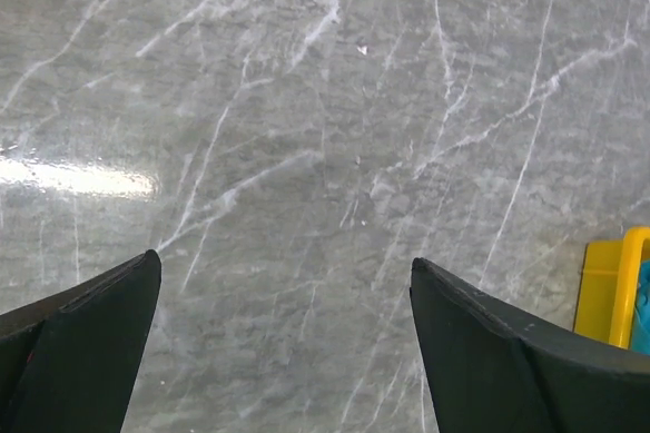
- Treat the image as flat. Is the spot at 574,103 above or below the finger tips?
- The spot at 574,103 appears above the finger tips in the image.
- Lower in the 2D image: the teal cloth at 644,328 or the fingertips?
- The teal cloth at 644,328 is lower in the 2D image.
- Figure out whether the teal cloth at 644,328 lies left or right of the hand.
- For the teal cloth at 644,328, it's right.
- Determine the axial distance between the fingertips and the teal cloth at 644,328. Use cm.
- 9.3 cm forward.
